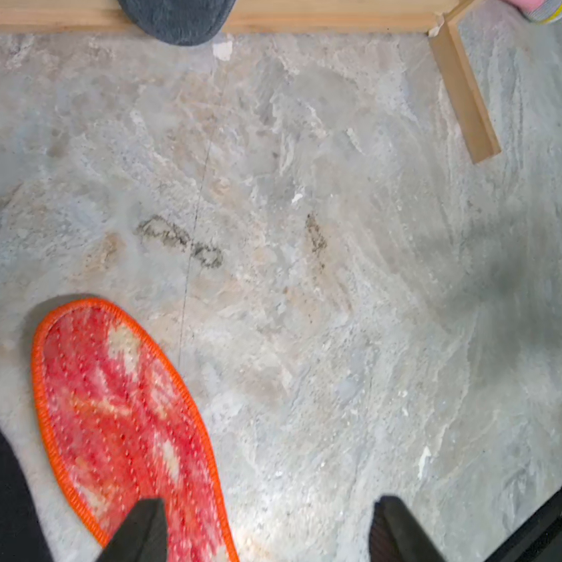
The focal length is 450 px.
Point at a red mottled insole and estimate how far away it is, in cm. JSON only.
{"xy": [123, 431], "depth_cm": 23.6}
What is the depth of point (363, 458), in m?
0.31
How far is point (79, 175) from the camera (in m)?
0.26
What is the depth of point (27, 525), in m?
0.21
